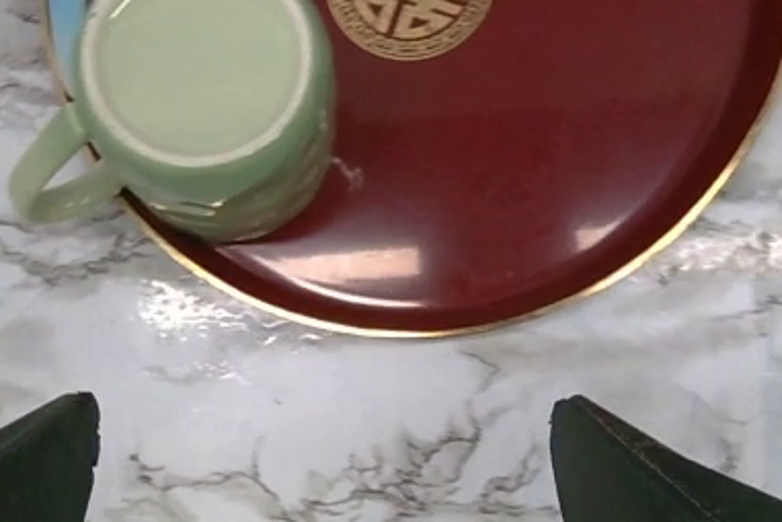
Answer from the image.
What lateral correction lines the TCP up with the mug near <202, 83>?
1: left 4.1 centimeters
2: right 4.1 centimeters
1
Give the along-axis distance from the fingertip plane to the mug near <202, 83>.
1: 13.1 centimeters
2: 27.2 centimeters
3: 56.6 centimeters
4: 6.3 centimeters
1
